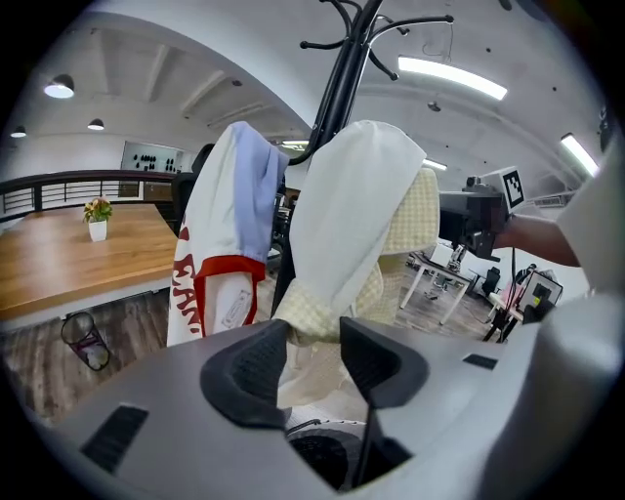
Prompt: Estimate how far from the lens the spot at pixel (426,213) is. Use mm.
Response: 127 millimeters

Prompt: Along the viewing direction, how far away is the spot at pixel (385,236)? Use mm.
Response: 134 millimeters

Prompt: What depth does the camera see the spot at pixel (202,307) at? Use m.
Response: 0.159 meters

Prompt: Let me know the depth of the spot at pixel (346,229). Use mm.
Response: 130 millimeters

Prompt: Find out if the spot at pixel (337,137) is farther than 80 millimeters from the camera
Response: yes

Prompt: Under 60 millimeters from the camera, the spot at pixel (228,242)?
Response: no

